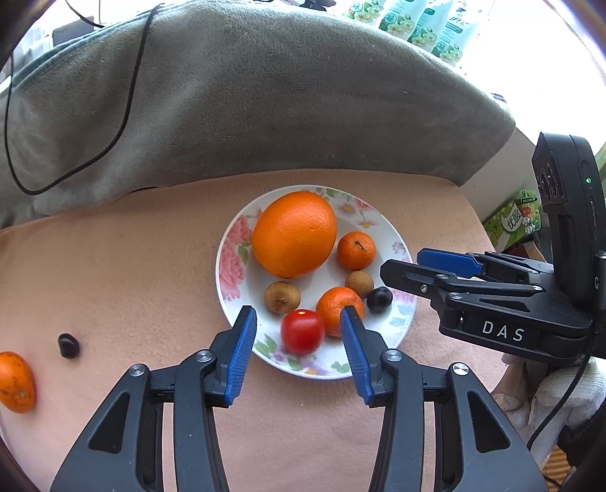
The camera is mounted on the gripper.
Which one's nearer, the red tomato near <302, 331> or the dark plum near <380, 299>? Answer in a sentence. Looking at the red tomato near <302, 331> and the dark plum near <380, 299>, what sits nearer the lens is the red tomato.
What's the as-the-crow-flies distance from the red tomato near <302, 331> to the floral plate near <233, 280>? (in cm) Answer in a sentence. Taking depth into account, the red tomato near <302, 331> and the floral plate near <233, 280> are 6.7 cm apart.
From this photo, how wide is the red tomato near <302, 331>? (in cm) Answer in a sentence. Width-wise, the red tomato near <302, 331> comes in at 3.3 cm.
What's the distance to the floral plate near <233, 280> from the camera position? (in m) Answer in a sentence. From the viewpoint of this photo, the floral plate near <233, 280> is 0.178 m away.
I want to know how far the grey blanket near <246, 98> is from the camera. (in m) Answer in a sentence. The distance from the camera to the grey blanket near <246, 98> is 0.148 m.
